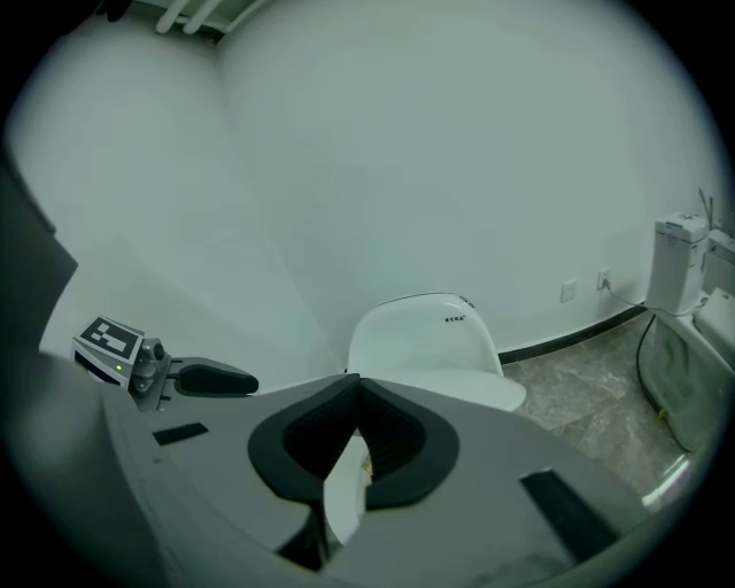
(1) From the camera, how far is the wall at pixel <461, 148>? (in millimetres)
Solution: 437 millimetres
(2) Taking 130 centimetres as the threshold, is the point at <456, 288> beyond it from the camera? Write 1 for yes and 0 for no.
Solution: 0
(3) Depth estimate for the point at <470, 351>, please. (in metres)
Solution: 0.368 metres
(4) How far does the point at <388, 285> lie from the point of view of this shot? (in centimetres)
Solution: 72.6 centimetres
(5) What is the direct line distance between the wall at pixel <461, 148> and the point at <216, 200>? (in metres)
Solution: 0.935 metres
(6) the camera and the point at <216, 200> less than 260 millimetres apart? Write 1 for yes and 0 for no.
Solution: 0
